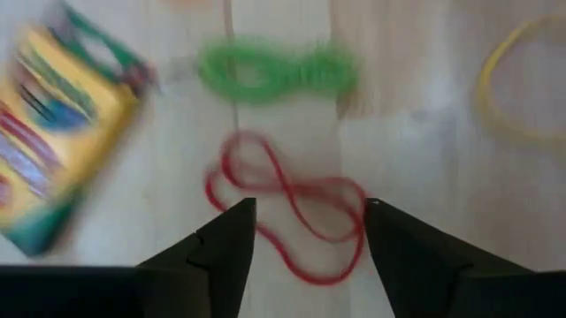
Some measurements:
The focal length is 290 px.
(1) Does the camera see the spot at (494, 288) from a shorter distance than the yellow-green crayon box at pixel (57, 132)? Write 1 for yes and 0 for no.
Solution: 1
